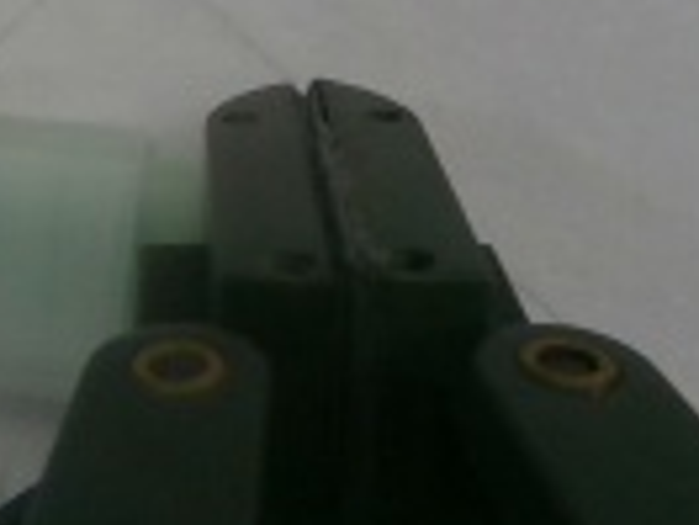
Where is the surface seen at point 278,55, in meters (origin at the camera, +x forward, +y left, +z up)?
(0.123, 0.008, 0.022)

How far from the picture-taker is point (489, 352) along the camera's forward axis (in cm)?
7.5

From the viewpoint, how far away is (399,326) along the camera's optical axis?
0.078 meters

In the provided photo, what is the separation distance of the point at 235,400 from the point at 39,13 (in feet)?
0.224

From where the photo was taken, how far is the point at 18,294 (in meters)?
0.102

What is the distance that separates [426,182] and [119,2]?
51mm

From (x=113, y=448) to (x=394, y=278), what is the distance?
0.022 m

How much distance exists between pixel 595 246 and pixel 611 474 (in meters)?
0.060

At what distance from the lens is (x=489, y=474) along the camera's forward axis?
72 millimetres

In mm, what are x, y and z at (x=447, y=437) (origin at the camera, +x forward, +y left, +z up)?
(79, -6, -11)

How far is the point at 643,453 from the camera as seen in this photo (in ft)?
0.221

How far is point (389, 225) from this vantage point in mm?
82

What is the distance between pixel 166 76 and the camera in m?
0.121

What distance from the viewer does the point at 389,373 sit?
0.257ft

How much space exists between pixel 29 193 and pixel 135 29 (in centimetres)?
2.8

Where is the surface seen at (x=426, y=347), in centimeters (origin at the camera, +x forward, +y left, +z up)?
(7.8, -0.5, -0.5)

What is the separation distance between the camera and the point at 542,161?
124mm
